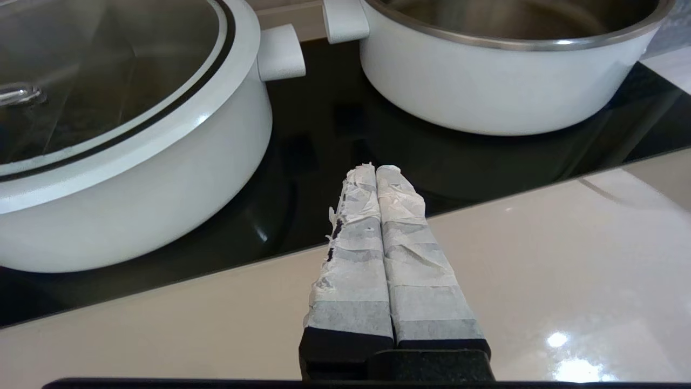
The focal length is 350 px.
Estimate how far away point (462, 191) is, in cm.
34.1
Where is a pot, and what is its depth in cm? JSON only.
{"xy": [502, 92], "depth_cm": 33.0}
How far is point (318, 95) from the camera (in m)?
0.441
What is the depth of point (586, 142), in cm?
37.5
